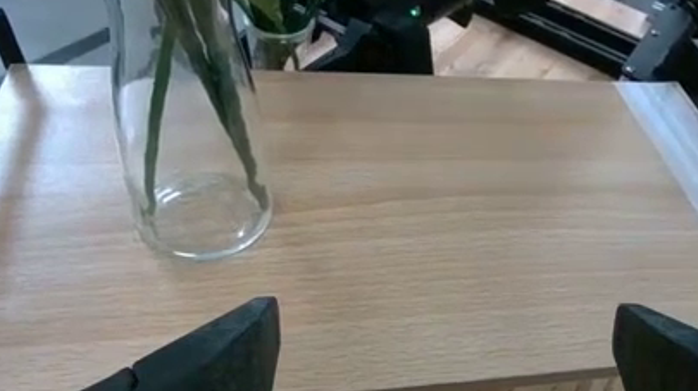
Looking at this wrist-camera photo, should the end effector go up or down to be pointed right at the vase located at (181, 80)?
Up
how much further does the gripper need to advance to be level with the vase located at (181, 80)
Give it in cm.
9.8 cm
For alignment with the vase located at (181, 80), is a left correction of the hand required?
Yep
